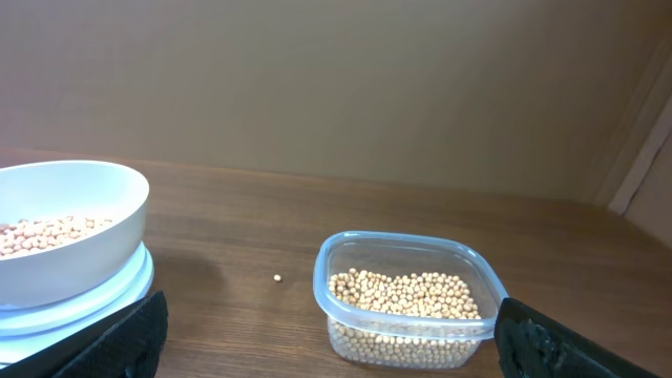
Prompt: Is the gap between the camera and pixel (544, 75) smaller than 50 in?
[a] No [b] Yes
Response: b

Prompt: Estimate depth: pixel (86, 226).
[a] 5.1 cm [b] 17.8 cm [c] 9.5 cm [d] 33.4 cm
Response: d

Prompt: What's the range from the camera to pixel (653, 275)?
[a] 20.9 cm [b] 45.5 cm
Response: b

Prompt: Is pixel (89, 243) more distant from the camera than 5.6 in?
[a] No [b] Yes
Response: b

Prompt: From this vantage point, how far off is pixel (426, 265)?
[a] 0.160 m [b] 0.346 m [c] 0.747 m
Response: b

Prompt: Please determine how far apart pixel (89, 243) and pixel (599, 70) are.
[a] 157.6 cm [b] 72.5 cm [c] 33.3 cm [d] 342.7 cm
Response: b

